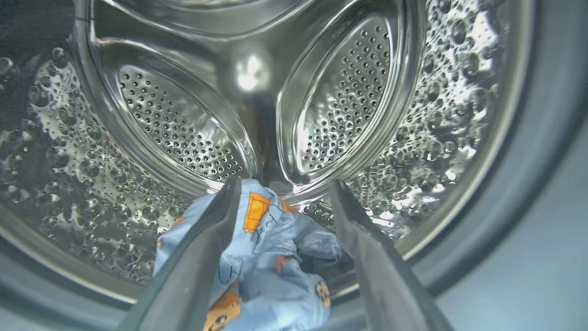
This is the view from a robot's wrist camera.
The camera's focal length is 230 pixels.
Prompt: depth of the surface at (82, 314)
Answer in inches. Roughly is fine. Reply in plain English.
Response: From the viewpoint of this photo, the surface at (82, 314) is 6 in away.

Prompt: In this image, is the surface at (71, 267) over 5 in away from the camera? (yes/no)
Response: yes

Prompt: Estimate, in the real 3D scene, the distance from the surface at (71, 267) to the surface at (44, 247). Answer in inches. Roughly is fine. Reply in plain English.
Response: The surface at (71, 267) and the surface at (44, 247) sit about 1 in from each other.

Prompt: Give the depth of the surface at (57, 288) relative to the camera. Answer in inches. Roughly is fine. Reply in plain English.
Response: The surface at (57, 288) has a depth from the camera of 6 in.

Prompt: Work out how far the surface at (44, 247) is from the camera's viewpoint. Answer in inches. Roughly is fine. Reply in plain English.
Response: The surface at (44, 247) has a depth from the camera of 7 in.

